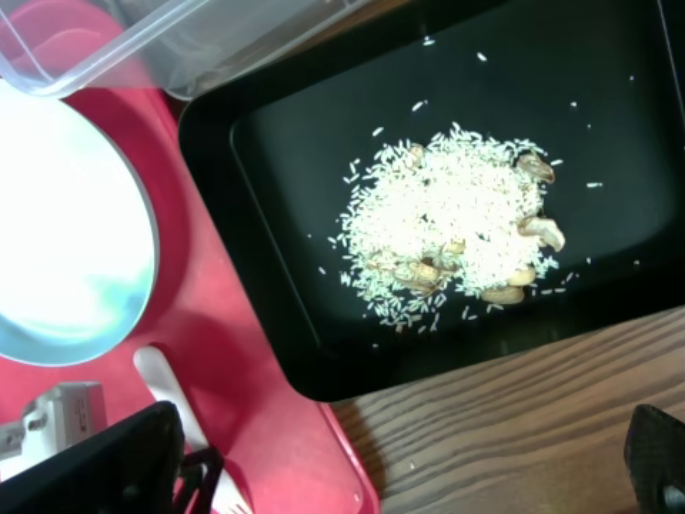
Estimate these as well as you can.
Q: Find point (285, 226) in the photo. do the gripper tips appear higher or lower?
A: lower
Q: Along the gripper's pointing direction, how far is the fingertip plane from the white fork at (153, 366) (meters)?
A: 0.186 m
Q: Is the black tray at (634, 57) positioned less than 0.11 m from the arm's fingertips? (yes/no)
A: no
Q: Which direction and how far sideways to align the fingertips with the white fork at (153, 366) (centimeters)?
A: left: 17.5 cm
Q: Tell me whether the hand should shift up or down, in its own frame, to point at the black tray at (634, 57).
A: up
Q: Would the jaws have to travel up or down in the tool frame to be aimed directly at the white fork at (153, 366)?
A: down
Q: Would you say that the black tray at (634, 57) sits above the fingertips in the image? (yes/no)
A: yes
